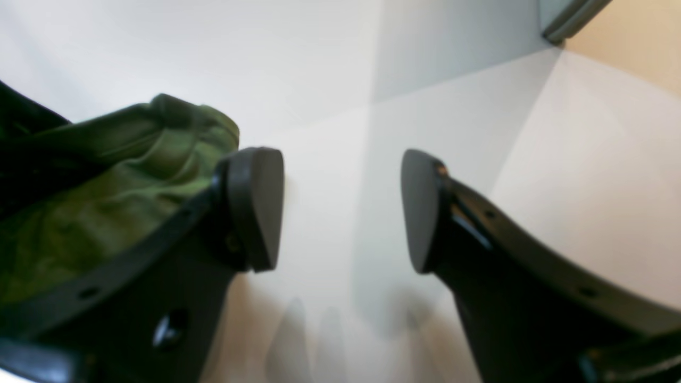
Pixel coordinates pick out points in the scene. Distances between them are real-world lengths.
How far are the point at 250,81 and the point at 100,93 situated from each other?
111 millimetres

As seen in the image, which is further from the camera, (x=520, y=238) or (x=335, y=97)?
(x=335, y=97)

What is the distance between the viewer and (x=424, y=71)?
0.825 ft

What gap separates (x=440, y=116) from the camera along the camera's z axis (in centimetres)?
24.3

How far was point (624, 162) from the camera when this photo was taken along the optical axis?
0.251m

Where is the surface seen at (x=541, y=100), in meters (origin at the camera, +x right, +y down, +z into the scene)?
(0.178, -0.081, 0.257)

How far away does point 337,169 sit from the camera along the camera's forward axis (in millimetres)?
222

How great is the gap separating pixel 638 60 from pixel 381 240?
317 millimetres

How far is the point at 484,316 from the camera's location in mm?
71

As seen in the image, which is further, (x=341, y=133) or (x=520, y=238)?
(x=341, y=133)

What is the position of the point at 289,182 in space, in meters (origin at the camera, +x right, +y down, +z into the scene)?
(-0.038, -0.007, 0.216)

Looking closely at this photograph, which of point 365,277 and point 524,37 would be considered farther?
point 524,37

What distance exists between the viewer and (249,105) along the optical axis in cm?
22.9

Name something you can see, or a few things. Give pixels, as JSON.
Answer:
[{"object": "t-shirt", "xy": [107, 201]}]

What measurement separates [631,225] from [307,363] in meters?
0.278

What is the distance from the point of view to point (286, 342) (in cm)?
19.1

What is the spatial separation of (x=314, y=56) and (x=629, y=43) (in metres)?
0.313

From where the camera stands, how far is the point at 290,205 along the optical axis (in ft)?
0.697
